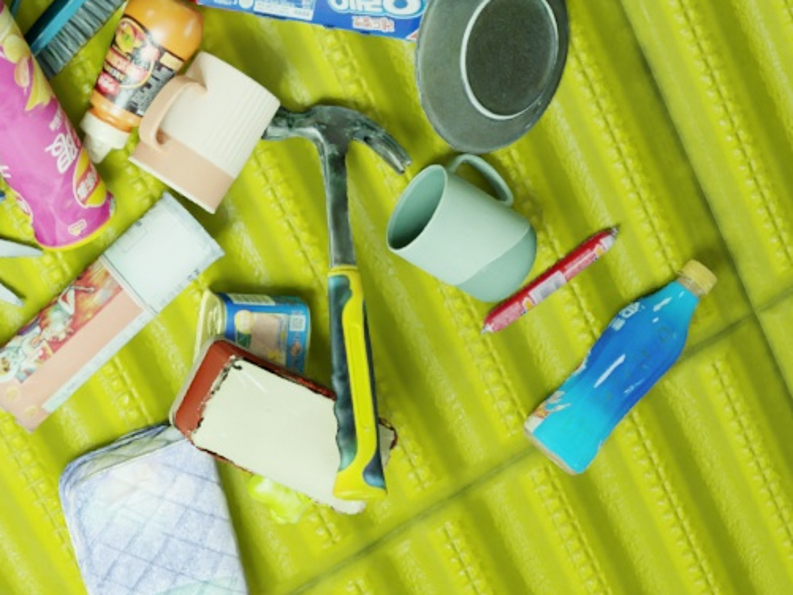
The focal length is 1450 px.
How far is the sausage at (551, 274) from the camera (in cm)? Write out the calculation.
Edges: (482, 331), (618, 230)
True span: about 15.1 cm
Span in the image = sqrt((618 - 482)^2 + (331 - 230)^2) = 169 px
Distance from the camera = focal length * true span / span in the image = 1450 * 15.1 / 169 = 129.6 cm
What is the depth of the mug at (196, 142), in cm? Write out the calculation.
Edges: (239, 70), (166, 186)
True span: about 10.9 cm
Span in the image = sqrt((239 - 166)^2 + (186 - 70)^2) = 137 px
Distance from the camera = focal length * true span / span in the image = 1450 * 10.9 / 137 = 115.4 cm
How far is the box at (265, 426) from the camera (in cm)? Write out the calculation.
Edges: (170, 413), (362, 504)
True span: about 17.0 cm
Span in the image = sqrt((362 - 170)^2 + (504 - 413)^2) = 212 px
Distance from the camera = focal length * true span / span in the image = 1450 * 17.0 / 212 = 116.3 cm
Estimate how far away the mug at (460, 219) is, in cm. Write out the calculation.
Edges: (403, 189), (532, 265)
True span: about 12.8 cm
Span in the image = sqrt((532 - 403)^2 + (265 - 189)^2) = 150 px
Distance from the camera = focal length * true span / span in the image = 1450 * 12.8 / 150 = 123.7 cm
